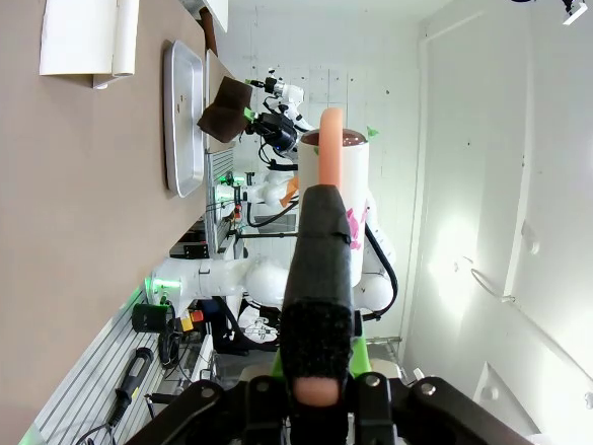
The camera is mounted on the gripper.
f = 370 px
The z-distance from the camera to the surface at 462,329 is 2.85 m.
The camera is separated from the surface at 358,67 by 3.62 m.
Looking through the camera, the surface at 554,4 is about 1.50 m away.
